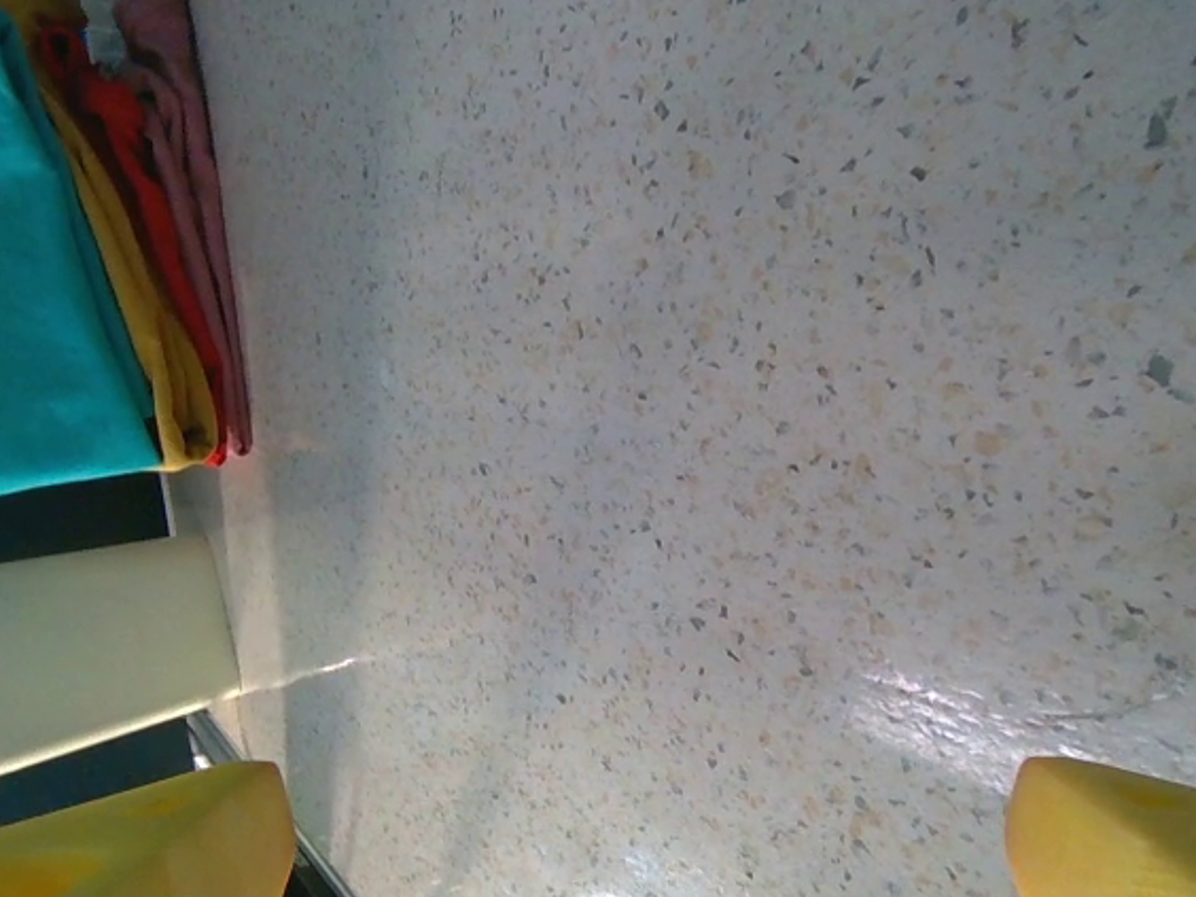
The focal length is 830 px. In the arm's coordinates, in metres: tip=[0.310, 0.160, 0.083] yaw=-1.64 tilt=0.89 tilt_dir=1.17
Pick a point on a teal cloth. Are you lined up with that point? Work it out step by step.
Teal cloth: at (49, 389)
Where the gripper would land if it went straight down: (977, 637)
Gap right in the image ≈ -0.413 m
Gap up in the image ≈ 0.027 m
Image right, in the arm's axes = (cos(yaw), sin(yaw)) = (cos(-1.64), sin(-1.64)) = (-0.069, -0.998)
Image up, in the arm's axes = (-sin(yaw), cos(yaw)) = (0.998, -0.069)
Move = gap right × image right + gap up × image up = -0.413 × (-0.069, -0.998) + 0.027 × (0.998, -0.069) = (0.055, 0.410) m
Goal = tip + move = (0.310, 0.160) + (0.055, 0.410) = (0.365, 0.570) m
Distance to move = √(0.055² + 0.410²) = 0.414 m
Lined up (within 0.02 m)? 0.414 ≥ 0.02, so no
